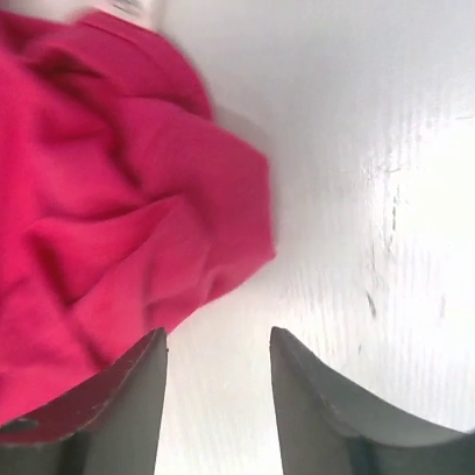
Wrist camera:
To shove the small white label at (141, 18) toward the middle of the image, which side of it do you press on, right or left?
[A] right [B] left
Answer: B
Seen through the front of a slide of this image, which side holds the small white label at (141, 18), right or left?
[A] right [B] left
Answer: B
